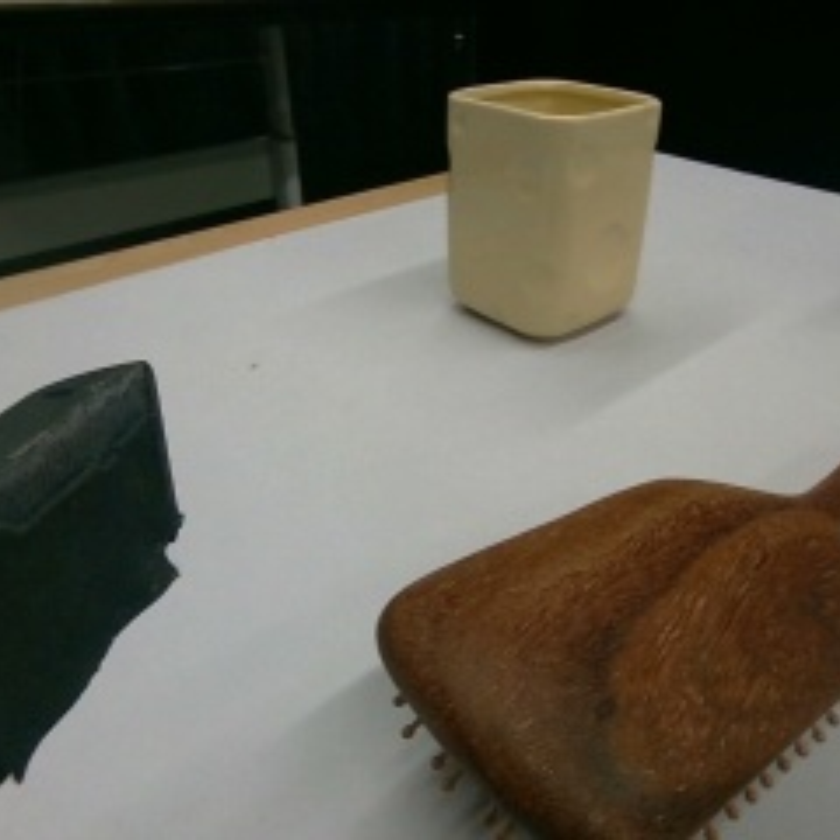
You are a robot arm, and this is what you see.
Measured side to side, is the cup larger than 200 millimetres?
No.
